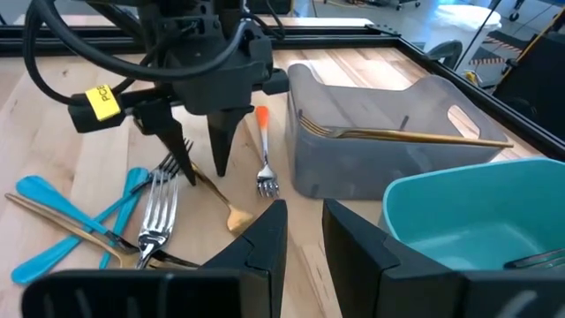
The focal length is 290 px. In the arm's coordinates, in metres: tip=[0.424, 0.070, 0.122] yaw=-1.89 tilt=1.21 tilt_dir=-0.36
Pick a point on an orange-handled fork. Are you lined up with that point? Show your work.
Orange-handled fork: pixel (262, 150)
Going straight down, the gripper lands: below the image
Error right in the image: about -0.020 m
Error up in the image: about 0.188 m
Image right, in the arm's axes = (cos(yaw), sin(yaw)) = (cos(-1.89), sin(-1.89)) = (-0.314, -0.949)
Image up, in the arm's axes = (-sin(yaw), cos(yaw)) = (0.949, -0.314)
Move = error right * image right + error up * image up = -0.020 * (-0.314, -0.949) + 0.188 * (0.949, -0.314) = (0.185, -0.040) m
Goal = tip + move = (0.424, 0.070) + (0.185, -0.040) = (0.609, 0.030) m
Length of the move = sqrt(0.185^2 + (-0.040)^2) = 0.189 m
Lined up (within 0.02 m)? 0.189 >= 0.02, so no
